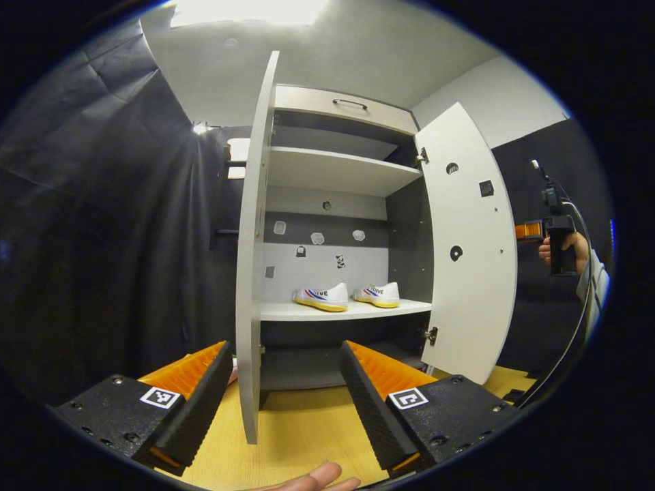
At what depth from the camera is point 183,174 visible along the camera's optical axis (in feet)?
2.803

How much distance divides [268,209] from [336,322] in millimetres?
499

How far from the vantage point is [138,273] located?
1.873 feet

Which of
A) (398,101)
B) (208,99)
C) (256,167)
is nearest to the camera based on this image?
(256,167)

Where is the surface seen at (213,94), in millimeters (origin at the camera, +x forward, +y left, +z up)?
(971, 692, 1176)

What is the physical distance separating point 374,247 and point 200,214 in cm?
81.9

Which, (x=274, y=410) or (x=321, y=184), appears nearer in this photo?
(x=274, y=410)

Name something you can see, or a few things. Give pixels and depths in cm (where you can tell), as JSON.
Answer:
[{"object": "wooden floor", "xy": [301, 429]}, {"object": "white shoe cabinet", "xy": [342, 170], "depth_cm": 63.5}]

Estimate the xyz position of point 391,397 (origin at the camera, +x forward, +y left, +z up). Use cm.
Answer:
(7.1, -3.3, -7.5)

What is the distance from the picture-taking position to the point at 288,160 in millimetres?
567

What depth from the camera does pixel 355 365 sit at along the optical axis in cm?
11.3

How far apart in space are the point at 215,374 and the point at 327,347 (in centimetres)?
65.9

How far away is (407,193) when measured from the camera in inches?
28.11

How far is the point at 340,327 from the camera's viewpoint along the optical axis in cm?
71.6

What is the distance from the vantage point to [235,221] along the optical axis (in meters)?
0.963

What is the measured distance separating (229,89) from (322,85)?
2.689 ft

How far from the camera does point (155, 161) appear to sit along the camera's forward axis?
60.0cm

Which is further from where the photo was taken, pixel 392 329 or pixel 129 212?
pixel 392 329
